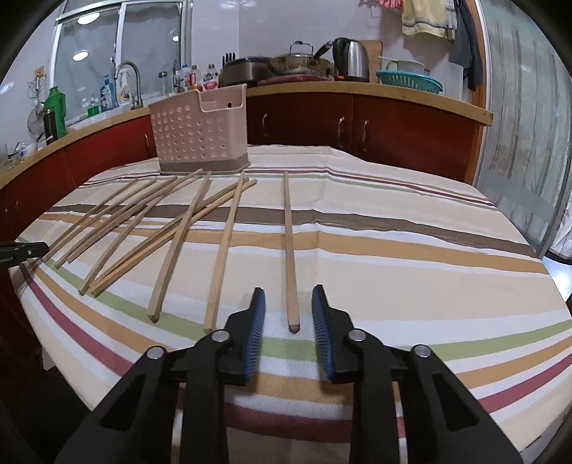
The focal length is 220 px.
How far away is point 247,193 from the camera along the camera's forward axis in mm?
259

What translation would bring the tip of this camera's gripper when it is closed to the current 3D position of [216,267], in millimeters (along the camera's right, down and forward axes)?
(-53, -17, 26)

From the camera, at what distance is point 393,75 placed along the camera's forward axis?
1.992 feet

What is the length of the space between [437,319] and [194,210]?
0.802 feet

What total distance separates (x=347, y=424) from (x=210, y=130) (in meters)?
0.37

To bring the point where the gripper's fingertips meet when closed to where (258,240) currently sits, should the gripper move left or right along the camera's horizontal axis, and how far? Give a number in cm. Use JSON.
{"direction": "left", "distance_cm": 2.5}

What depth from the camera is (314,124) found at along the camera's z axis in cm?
67.8

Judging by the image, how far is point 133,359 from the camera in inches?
3.53

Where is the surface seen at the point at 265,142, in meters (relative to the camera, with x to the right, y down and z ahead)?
(-0.095, -0.421, 0.872)

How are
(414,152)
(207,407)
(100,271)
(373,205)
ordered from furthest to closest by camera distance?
(414,152) > (373,205) > (100,271) > (207,407)

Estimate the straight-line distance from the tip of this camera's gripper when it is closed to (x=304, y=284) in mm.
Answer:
18

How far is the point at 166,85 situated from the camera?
1078 millimetres

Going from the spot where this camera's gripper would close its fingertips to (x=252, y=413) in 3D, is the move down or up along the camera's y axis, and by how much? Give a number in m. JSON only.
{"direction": "down", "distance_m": 0.041}

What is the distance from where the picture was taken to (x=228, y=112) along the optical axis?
0.27 meters

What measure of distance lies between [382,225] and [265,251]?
11.4 centimetres

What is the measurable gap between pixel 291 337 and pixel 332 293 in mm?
40

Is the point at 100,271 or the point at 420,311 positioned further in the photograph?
the point at 100,271

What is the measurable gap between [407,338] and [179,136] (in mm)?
396

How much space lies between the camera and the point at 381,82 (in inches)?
27.60

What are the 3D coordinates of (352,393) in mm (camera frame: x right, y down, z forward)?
(31, 72, 82)

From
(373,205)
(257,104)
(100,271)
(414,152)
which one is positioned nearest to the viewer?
(100,271)

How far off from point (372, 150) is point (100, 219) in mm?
693

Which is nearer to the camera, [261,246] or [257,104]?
[261,246]

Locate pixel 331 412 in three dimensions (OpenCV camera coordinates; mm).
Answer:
(20, 78, 75)

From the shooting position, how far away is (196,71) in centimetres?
101.9

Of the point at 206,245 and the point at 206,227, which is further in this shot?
the point at 206,227

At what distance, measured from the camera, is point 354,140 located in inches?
24.31
